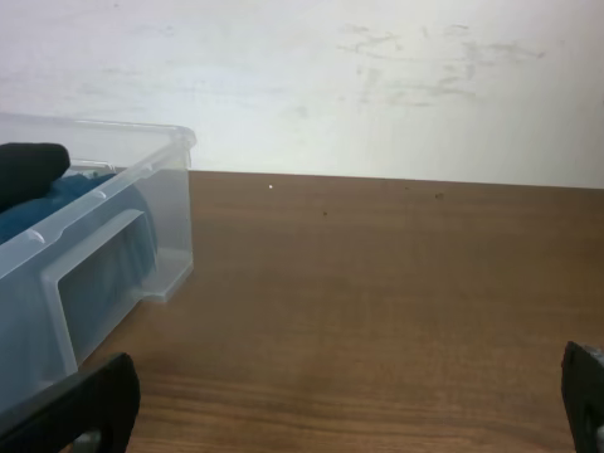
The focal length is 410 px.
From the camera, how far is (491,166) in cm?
59.4

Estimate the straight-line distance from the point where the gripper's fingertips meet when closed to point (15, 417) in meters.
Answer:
0.059

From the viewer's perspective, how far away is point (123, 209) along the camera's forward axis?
11.82 inches

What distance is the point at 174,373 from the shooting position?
0.311 meters

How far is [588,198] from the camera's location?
21.98 inches

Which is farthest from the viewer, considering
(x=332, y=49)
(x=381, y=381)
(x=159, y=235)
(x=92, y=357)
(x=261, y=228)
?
(x=332, y=49)

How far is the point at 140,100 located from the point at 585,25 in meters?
0.614

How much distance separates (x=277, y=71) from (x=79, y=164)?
28.4cm

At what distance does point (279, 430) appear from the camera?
10.51 inches

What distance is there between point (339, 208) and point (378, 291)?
0.175 m

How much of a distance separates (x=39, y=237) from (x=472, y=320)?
324 mm

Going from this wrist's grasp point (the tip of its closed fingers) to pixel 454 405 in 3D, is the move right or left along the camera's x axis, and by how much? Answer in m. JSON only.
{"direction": "right", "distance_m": 0.100}

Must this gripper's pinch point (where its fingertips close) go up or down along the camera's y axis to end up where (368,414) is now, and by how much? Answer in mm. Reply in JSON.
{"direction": "down", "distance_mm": 93}

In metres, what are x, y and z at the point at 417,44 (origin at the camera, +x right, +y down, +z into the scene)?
(0.152, -0.240, 0.526)

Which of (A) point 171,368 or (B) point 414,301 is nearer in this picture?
(A) point 171,368

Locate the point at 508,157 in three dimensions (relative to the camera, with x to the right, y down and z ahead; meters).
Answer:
(0.308, -0.102, 0.583)

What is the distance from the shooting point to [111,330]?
340mm

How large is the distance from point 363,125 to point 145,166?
0.363 metres

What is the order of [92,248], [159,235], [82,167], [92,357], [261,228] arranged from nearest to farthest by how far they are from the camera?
[92,248] → [92,357] → [159,235] → [82,167] → [261,228]

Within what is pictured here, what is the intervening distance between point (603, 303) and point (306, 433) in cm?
30.5

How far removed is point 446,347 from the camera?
0.323 m

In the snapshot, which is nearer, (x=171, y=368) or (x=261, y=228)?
(x=171, y=368)

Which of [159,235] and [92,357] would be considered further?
[159,235]

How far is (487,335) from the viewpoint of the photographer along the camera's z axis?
335mm

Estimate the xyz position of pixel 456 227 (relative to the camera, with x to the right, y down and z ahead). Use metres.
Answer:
(0.191, 0.001, 0.492)

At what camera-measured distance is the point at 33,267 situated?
0.232m

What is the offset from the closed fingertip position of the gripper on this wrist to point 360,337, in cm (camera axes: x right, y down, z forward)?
(4.2, 5.8, 24.1)
